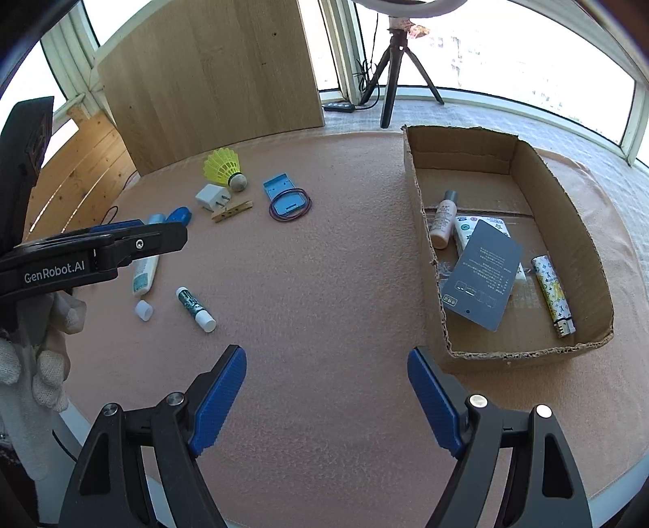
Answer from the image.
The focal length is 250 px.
depth check: point column 355, row 148 beyond point column 435, row 221?
[A] No [B] Yes
B

Is the gap between the camera and point column 264, row 454 smaller than 39 cm?
[A] Yes [B] No
A

Estimate how far from the lens point column 439, row 107 is.
[A] 39 cm [B] 26 cm [C] 18 cm
A

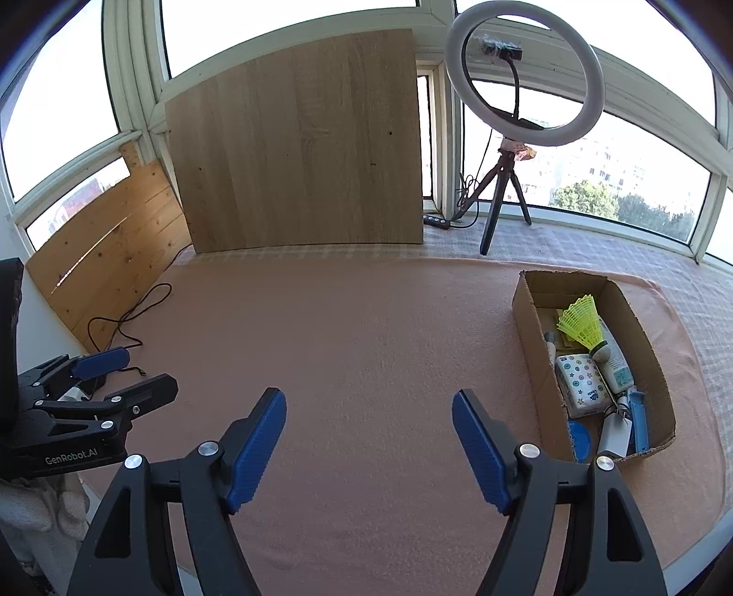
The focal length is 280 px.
depth check: point column 371, row 320 beyond point column 164, row 163?
[A] Yes [B] No
B

Is the gap between the camera and point column 329, row 181 smaller than 97 cm?
[A] Yes [B] No
A

Estimate how far from the lens point column 383, row 496 is.
[A] 12 cm [B] 23 cm
B

